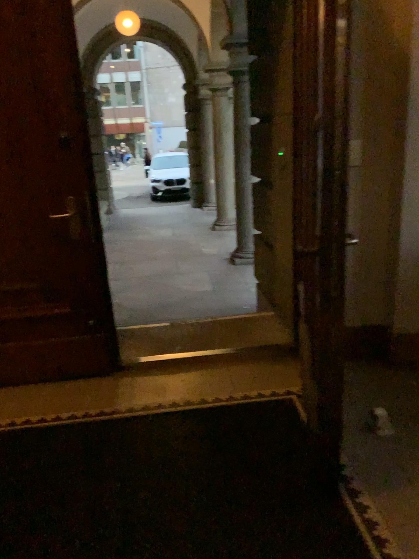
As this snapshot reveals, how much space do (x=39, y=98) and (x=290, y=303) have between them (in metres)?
1.93

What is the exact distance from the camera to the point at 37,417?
2.50 meters

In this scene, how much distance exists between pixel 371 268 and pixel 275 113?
47.1 inches

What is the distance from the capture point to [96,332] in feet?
9.33

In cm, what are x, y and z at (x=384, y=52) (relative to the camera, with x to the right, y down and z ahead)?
(92, -116, 243)

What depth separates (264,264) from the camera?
13.0 feet

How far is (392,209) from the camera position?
2.69 meters

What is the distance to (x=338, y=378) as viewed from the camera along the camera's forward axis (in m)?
1.75

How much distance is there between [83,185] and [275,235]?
4.56ft

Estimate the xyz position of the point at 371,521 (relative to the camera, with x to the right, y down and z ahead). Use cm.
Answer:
(60, 92, 171)

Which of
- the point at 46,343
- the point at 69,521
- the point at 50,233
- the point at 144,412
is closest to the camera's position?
the point at 69,521

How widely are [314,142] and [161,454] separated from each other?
1534 millimetres

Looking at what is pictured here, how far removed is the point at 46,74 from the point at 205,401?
193 cm

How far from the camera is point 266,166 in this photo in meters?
3.56

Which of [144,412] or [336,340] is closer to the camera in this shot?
[336,340]

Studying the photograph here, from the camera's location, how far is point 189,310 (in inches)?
174

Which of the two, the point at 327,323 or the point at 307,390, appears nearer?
the point at 327,323

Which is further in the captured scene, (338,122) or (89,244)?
(89,244)

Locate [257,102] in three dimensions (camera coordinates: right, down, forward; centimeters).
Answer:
(40, -138, 374)

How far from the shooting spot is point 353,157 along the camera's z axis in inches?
104

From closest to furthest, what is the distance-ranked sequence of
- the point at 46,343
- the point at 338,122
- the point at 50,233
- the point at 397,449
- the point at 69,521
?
1. the point at 338,122
2. the point at 69,521
3. the point at 397,449
4. the point at 50,233
5. the point at 46,343

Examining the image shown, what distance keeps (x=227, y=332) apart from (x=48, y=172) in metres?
1.62

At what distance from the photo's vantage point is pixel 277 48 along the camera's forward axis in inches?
114
